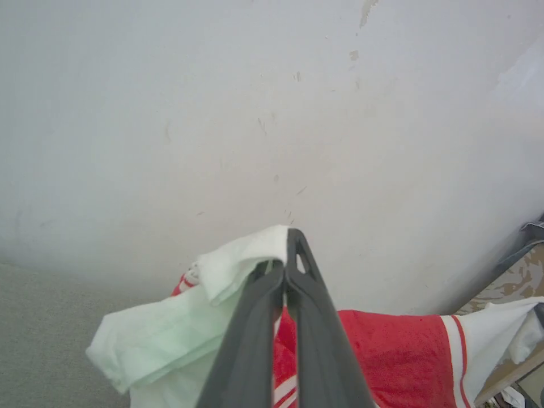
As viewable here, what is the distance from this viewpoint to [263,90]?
0.438 metres

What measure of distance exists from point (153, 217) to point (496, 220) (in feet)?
3.065

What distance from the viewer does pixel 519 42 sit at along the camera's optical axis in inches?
20.50

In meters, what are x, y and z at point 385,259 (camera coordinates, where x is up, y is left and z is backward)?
(-0.151, -0.303, -0.741)

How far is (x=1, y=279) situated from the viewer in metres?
0.329

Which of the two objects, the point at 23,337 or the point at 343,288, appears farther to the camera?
the point at 343,288

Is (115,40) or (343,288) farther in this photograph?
(343,288)

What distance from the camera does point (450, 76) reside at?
515mm

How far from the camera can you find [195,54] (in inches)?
15.44

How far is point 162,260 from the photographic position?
56.2 centimetres

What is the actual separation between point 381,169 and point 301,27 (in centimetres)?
32.0

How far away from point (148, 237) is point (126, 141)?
0.590 ft

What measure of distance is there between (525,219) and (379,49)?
0.811 meters

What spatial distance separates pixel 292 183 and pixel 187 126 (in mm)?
212

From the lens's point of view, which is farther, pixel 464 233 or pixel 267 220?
pixel 464 233

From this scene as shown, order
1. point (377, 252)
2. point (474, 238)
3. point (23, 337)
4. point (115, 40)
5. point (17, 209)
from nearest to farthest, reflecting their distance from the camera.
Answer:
1. point (23, 337)
2. point (115, 40)
3. point (17, 209)
4. point (377, 252)
5. point (474, 238)

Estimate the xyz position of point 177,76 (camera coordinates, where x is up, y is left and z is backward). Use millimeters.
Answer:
(181, 134, -402)

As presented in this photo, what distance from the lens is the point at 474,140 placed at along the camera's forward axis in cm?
61.3

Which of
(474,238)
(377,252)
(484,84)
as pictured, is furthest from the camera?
(474,238)

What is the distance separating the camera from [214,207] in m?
0.528

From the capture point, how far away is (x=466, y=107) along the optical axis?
562mm

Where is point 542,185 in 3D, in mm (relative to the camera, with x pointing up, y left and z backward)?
(57, -825, -777)

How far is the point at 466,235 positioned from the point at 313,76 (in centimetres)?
68.1
